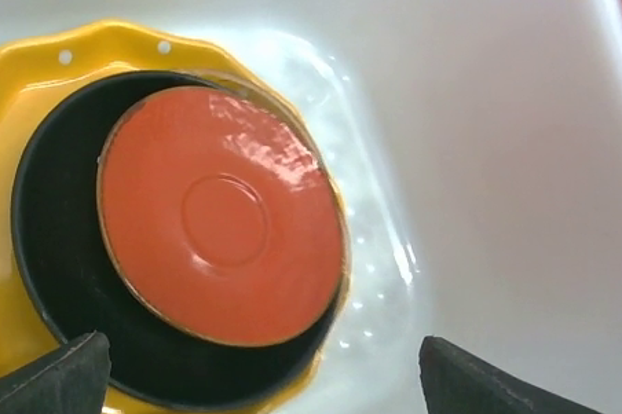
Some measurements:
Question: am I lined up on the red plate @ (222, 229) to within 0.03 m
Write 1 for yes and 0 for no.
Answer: 0

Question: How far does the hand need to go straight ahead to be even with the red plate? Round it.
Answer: 0.09 m more.

